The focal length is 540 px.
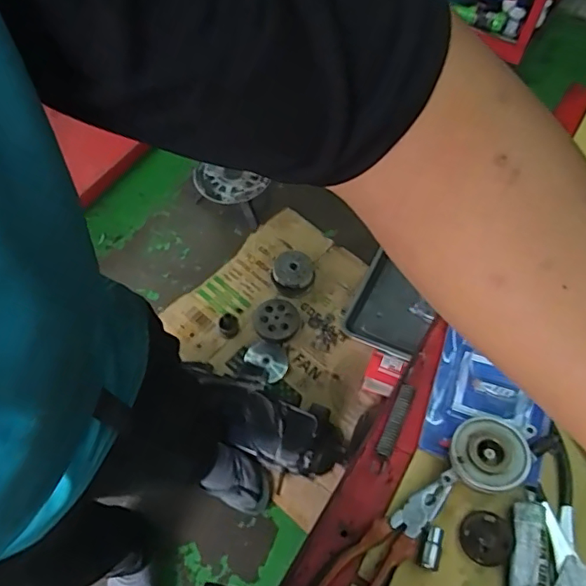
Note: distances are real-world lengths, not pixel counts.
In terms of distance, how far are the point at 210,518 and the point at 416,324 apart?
70.8 centimetres

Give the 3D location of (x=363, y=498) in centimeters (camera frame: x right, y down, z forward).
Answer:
(7.5, 21.8, 57.8)

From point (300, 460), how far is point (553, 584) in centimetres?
72.2

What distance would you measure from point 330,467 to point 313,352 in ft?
0.965

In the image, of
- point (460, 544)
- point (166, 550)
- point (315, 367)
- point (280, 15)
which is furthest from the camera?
point (315, 367)

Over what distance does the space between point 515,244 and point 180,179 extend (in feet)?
5.234

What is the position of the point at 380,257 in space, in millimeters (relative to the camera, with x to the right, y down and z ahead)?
(250, -101, 1543)

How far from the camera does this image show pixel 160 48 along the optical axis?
176mm

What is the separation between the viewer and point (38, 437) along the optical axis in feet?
0.950

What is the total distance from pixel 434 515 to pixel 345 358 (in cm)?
86.5

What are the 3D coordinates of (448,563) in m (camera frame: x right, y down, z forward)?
(0.155, 0.270, 0.541)

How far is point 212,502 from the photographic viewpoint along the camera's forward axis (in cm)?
122.2

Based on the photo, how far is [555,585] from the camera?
0.519 m

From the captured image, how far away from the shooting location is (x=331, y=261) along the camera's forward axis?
5.151 feet

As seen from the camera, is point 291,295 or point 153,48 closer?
point 153,48

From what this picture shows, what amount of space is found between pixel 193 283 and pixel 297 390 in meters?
0.442

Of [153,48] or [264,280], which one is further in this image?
[264,280]

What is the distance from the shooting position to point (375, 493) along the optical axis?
0.579 m

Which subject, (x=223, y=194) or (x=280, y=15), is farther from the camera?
(x=223, y=194)

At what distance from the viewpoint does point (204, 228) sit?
162.4 centimetres

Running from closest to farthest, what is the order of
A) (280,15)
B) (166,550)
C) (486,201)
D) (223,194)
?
(280,15)
(486,201)
(166,550)
(223,194)

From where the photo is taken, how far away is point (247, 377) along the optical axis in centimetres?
125.0

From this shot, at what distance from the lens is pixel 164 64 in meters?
0.181
